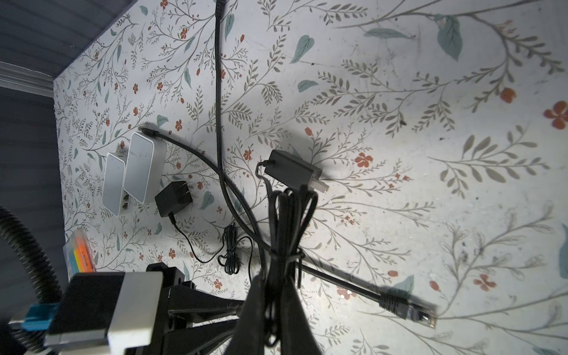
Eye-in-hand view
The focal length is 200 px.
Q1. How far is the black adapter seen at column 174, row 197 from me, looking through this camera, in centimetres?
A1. 29.3 centimetres

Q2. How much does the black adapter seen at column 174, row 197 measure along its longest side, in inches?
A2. 2.1 inches

